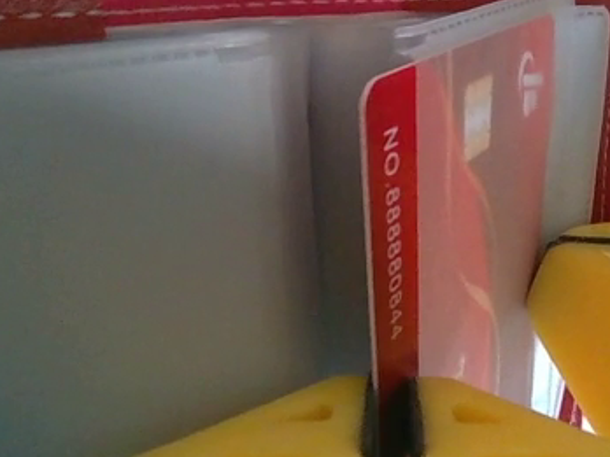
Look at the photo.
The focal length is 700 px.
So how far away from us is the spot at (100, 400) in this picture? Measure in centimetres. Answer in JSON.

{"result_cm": 7.7}

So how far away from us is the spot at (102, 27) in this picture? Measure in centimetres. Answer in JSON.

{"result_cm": 6.9}

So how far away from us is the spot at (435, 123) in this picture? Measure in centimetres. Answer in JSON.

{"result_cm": 8.6}

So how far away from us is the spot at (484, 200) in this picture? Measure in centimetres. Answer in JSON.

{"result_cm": 10.2}

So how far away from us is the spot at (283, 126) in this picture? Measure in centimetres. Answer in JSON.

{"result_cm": 8.2}

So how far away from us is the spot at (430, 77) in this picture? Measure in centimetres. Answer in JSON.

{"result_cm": 8.2}

